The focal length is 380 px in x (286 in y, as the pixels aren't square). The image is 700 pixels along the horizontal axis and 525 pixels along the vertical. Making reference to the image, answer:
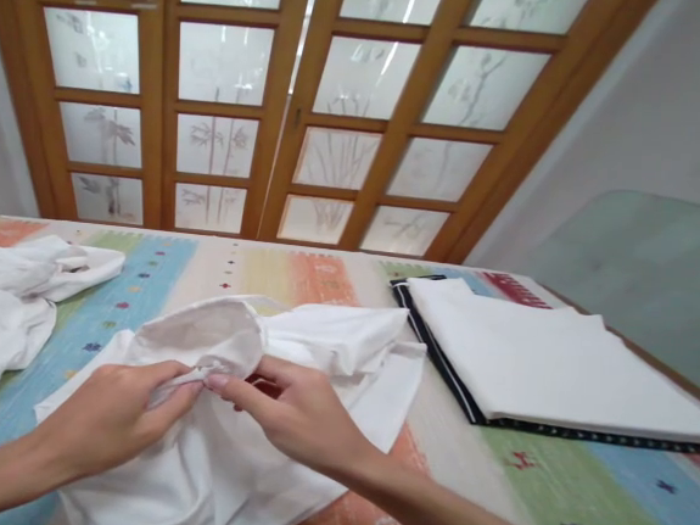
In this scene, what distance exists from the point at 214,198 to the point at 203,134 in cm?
43.3

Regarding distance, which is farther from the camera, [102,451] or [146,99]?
[146,99]

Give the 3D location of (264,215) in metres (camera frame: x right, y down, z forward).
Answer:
(-0.481, -0.365, 2.229)

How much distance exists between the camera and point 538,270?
2.24 m

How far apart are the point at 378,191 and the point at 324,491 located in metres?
2.19

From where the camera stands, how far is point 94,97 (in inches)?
67.22

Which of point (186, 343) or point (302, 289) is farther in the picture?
point (302, 289)

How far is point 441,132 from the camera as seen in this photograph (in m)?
2.22

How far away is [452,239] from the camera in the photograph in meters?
2.48

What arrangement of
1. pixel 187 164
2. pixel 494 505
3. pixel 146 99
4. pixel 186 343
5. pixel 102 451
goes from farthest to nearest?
1. pixel 187 164
2. pixel 146 99
3. pixel 494 505
4. pixel 186 343
5. pixel 102 451

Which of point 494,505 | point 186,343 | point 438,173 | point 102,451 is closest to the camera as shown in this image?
point 102,451

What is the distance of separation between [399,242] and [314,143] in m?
0.90

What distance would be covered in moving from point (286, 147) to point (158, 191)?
75.5cm

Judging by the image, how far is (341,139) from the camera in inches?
83.91

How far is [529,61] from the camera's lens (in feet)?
6.66

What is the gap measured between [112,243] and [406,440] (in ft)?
2.26

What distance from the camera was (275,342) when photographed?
0.36 meters

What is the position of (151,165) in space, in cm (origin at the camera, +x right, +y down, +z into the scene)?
(-104.7, -71.8, 195.7)

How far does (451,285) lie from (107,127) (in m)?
2.00

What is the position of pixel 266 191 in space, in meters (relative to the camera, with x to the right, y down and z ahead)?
(-0.458, -0.522, 2.181)

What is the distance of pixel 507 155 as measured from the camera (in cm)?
226.2

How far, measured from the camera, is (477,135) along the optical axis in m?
2.24
